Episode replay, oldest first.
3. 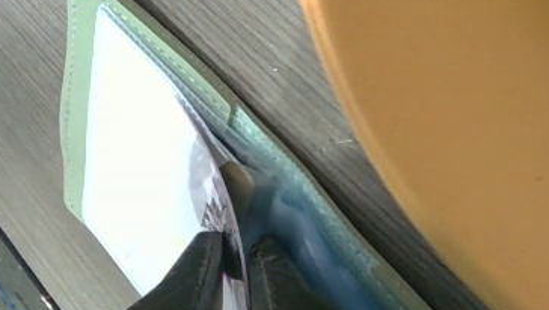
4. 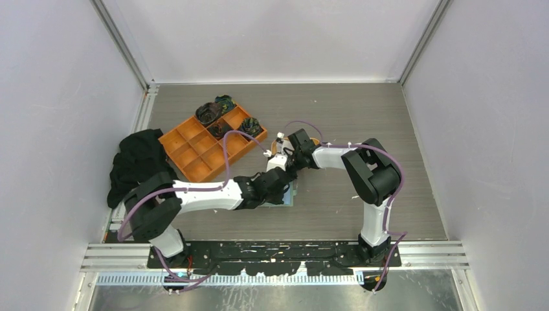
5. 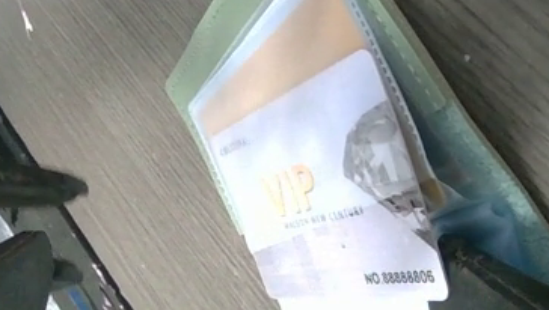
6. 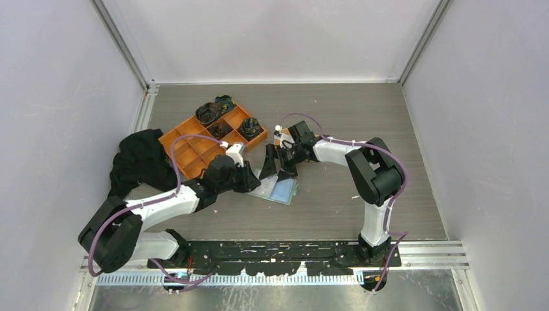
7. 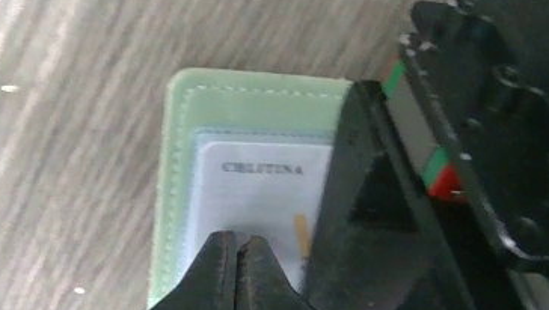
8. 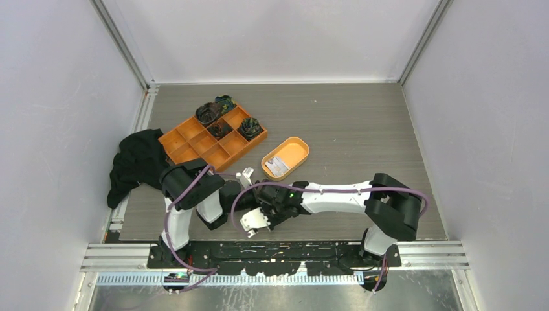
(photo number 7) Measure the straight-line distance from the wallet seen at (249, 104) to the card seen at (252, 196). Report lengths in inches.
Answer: approx 0.8 inches
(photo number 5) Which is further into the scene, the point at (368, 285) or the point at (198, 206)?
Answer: Looks like the point at (198, 206).
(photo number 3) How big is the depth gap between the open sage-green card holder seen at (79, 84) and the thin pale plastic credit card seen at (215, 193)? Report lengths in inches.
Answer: I'd say 1.4 inches.
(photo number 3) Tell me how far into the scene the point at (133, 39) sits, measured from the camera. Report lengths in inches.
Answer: Maybe 6.0 inches.
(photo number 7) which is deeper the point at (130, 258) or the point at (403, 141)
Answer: The point at (130, 258) is further.
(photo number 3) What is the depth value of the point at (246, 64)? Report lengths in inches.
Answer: 5.3 inches from the camera.
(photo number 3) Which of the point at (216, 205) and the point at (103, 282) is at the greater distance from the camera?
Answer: Probably the point at (103, 282).
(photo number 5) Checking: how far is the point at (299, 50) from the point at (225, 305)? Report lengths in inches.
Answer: 5.3 inches or so.
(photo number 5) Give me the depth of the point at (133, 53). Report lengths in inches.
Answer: Close to 9.3 inches.
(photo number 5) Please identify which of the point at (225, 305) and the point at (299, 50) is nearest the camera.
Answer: Looks like the point at (299, 50).
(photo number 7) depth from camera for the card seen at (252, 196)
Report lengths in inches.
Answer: The card seen at (252, 196) sits about 5.7 inches away.
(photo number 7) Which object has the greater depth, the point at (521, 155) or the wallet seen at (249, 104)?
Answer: The wallet seen at (249, 104) is farther.
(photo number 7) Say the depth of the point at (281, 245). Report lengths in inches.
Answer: I'd estimate 6.0 inches.
